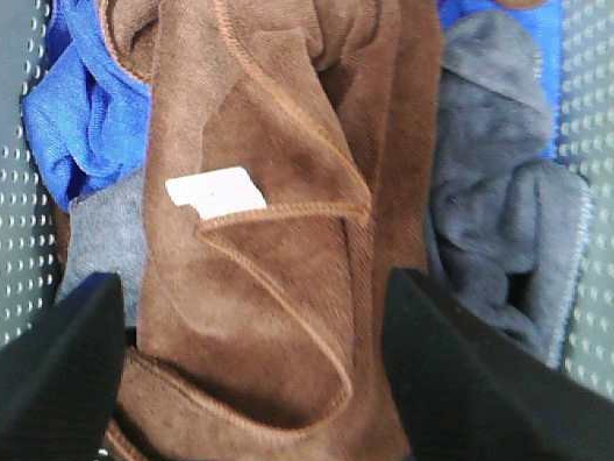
In this view, are the fingertips located to the left of the towel @ (x=458, y=2)?
(1) No
(2) Yes
(2) Yes

As the camera sees it, how much left or right, up or down, and forward or back does the towel @ (x=458, y=2) need to travel to get to the white tag @ (x=226, y=191)?
(1) left: 115mm / down: 91mm / back: 85mm
(2) right: 115mm / up: 91mm / back: 85mm
(3) right: 115mm / down: 91mm / back: 85mm
(4) left: 115mm / up: 91mm / back: 85mm
(1) left: 115mm / down: 91mm / back: 85mm

For the towel @ (x=458, y=2) to end up at the brown cloth @ (x=278, y=28), does it shift right or left?
(1) left
(2) right
(1) left

If the gripper has to get closer to the brown cloth @ (x=278, y=28), which way should it move vertically in the image, down or up?
(1) up
(2) down
(1) up

Does 270mm of forward motion overshoot the brown cloth @ (x=278, y=28), in terms of where the gripper's fingertips end up?
(1) Yes
(2) No
(1) Yes

